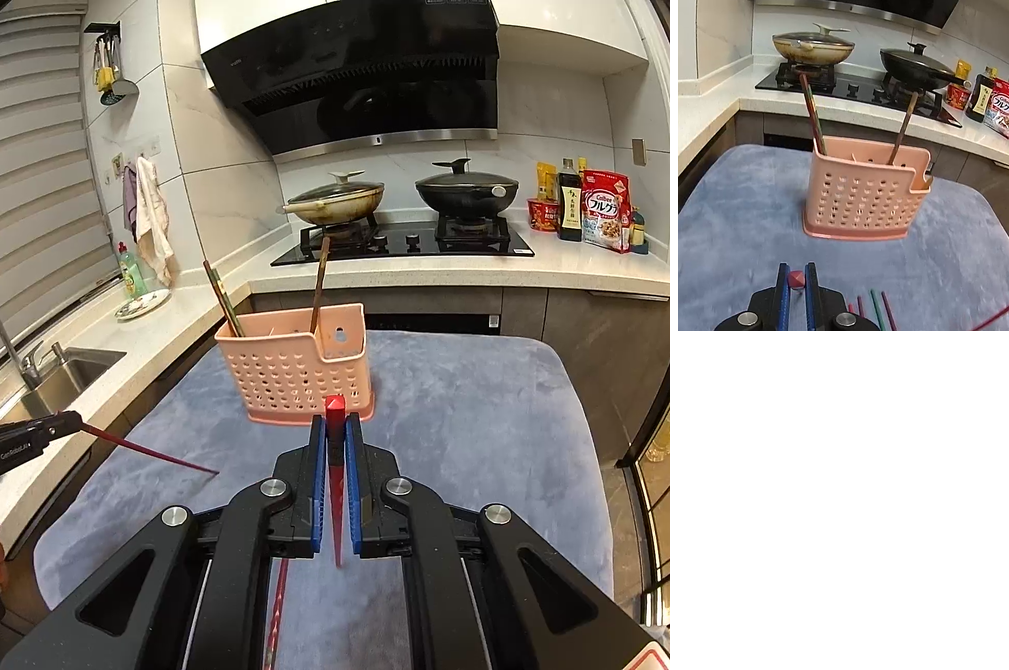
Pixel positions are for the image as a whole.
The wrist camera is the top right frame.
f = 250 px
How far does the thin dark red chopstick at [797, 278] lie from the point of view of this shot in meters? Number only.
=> 0.110
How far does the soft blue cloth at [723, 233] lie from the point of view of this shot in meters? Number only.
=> 0.345
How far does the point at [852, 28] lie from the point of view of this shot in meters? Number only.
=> 1.130
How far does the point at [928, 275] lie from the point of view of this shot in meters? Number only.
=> 0.368
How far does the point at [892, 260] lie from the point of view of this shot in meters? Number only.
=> 0.379
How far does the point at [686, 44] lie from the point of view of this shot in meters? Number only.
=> 0.604
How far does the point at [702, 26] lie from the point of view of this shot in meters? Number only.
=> 0.610
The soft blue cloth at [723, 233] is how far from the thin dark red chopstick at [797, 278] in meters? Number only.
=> 0.290
